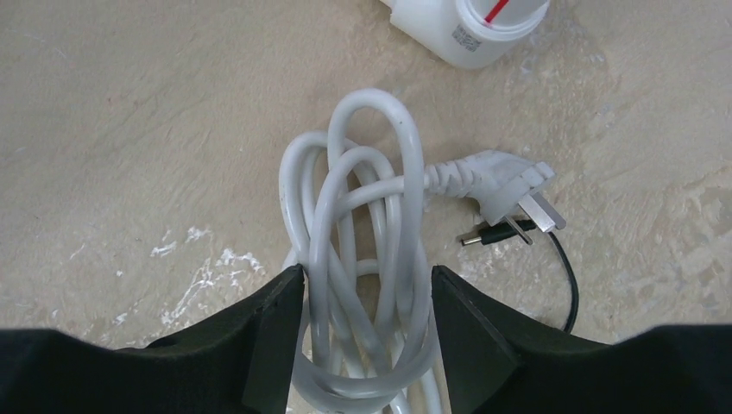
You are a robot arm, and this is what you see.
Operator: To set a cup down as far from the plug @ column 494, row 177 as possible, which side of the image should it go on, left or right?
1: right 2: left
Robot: 2
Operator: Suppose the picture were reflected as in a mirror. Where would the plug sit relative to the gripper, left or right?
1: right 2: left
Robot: 2
